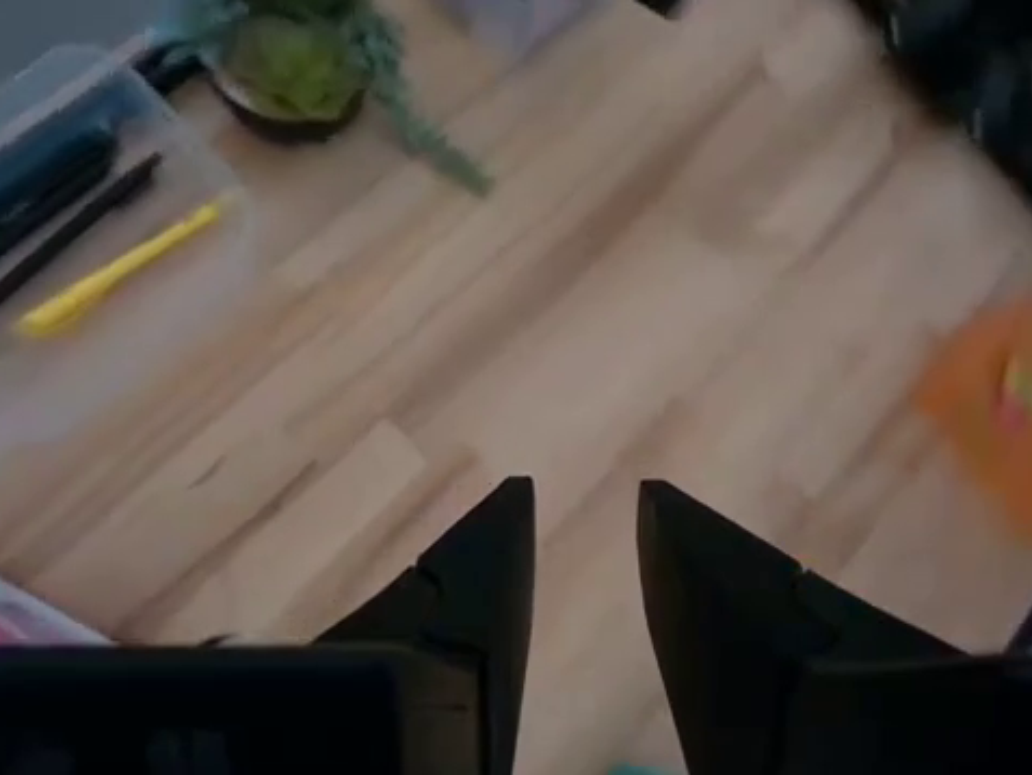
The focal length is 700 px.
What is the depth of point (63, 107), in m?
0.41
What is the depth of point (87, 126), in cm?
42.5
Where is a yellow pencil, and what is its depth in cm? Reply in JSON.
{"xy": [72, 304], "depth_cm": 41.3}
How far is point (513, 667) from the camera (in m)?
0.09
